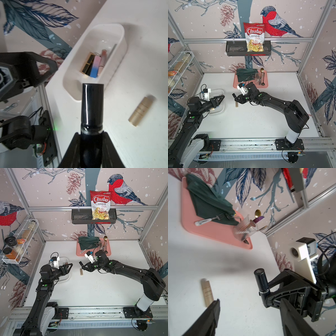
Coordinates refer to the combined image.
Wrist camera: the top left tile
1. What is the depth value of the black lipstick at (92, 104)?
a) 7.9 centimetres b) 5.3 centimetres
a
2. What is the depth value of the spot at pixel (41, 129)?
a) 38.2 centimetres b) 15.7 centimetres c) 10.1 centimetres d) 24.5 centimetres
a
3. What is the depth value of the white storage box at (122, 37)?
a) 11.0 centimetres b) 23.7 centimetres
b
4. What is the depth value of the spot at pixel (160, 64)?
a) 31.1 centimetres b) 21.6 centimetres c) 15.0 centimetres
b
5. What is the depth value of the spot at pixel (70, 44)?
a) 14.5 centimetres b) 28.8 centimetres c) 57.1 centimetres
c
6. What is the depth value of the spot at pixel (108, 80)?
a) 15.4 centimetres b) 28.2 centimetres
b
